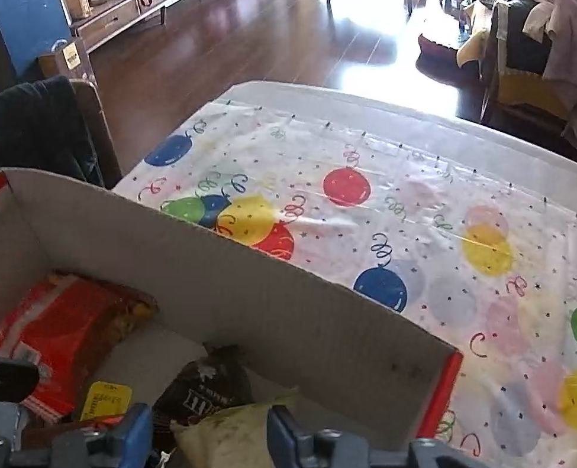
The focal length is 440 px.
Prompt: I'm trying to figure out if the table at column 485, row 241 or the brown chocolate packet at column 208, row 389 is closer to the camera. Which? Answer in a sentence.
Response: From the camera's viewpoint, the closer of the table at column 485, row 241 and the brown chocolate packet at column 208, row 389 is the brown chocolate packet.

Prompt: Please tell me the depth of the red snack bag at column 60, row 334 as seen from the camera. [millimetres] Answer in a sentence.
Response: In this image, the depth of the red snack bag at column 60, row 334 is roughly 229 millimetres.

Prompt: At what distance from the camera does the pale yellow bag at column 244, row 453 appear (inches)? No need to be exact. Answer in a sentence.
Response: Relative to the camera, the pale yellow bag at column 244, row 453 sits at a depth of 8 inches.

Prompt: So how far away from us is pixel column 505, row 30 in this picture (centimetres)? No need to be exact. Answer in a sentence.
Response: Seen from the camera, pixel column 505, row 30 lies at a depth of 146 centimetres.

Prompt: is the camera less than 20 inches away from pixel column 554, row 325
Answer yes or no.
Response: yes

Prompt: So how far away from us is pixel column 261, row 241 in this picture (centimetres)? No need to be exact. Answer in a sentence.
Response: The estimated depth of pixel column 261, row 241 from the camera is 33 centimetres.

